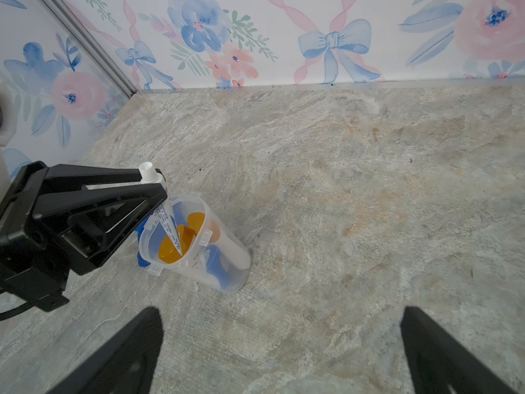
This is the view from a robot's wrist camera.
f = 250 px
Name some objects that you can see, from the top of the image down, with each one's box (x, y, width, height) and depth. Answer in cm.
1. clear plastic container: [138, 194, 113, 99]; 27.8 cm
2. yellow plastic object: [187, 212, 18, 23]; 29.2 cm
3. yellow plastic object: [158, 225, 38, 39]; 28.8 cm
4. blue plastic object: [206, 245, 23, 45]; 28.7 cm

